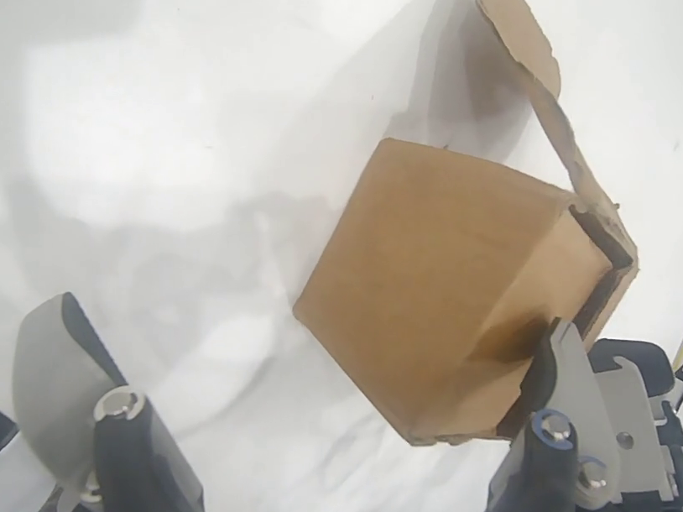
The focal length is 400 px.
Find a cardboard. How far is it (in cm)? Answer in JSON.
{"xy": [448, 263], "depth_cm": 12.5}
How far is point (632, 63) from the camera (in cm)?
21.5
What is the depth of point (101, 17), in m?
0.098
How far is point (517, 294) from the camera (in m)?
0.112
